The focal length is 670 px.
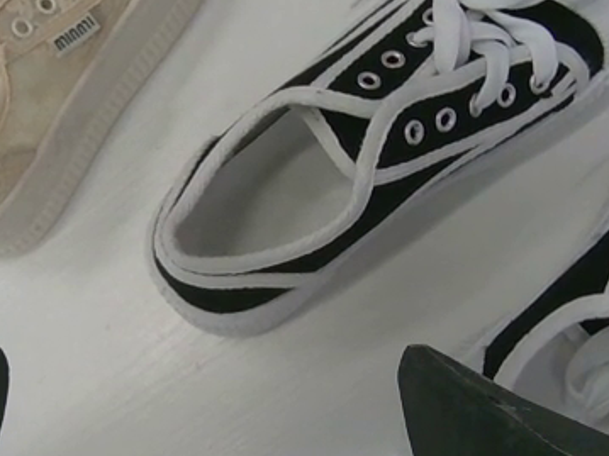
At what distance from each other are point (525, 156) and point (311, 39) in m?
0.115

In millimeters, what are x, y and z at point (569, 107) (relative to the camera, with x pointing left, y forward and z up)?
(-108, 295, 49)

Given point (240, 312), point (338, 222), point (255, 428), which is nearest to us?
point (338, 222)

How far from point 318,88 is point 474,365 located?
117 mm

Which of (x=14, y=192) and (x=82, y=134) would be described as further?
(x=82, y=134)

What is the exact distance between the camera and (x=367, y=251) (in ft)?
1.046

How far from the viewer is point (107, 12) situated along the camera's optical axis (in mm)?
294

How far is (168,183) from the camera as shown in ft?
1.082

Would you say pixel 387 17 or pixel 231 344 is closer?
pixel 387 17

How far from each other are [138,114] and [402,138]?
15.3 centimetres

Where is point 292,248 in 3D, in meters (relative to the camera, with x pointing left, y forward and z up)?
(0.005, 0.246, -0.008)

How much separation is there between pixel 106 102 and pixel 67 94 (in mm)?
29

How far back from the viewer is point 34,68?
27.2 centimetres

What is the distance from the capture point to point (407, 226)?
319mm

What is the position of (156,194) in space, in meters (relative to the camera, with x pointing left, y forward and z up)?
(0.074, 0.329, 0.017)

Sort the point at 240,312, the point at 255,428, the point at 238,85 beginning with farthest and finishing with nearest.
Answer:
1. the point at 238,85
2. the point at 255,428
3. the point at 240,312

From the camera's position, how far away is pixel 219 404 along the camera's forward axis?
312mm

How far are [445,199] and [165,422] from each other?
17.0cm

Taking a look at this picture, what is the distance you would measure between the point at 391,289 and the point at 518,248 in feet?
0.195

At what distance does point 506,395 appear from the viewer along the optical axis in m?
0.117

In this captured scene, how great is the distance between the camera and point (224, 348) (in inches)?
12.45

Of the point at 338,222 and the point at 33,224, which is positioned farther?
the point at 33,224

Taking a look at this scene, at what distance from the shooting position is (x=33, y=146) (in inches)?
11.29
